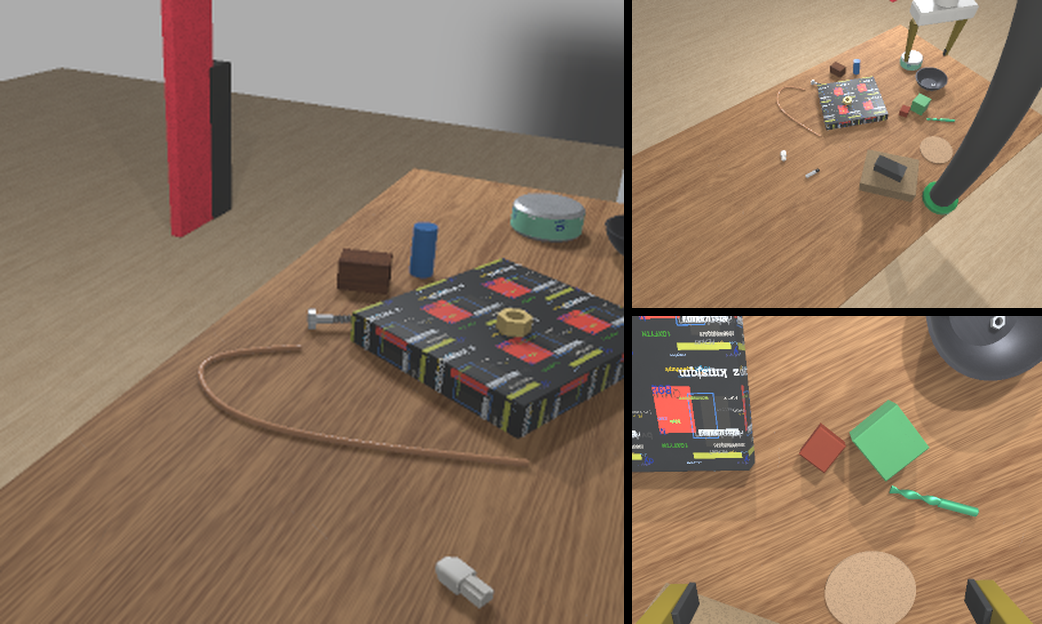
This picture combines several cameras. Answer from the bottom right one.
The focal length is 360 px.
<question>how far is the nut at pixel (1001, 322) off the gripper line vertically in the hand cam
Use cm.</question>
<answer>Up: 10.0 centimeters.</answer>
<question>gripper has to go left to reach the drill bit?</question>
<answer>No.</answer>
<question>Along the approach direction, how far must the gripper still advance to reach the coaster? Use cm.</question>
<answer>21.5 centimeters.</answer>
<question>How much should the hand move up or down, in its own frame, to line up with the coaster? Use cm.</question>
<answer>Down: 15.9 centimeters.</answer>
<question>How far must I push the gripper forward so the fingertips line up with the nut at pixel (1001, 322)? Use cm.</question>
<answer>22.4 centimeters.</answer>
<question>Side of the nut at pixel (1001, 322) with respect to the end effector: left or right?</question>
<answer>Right.</answer>
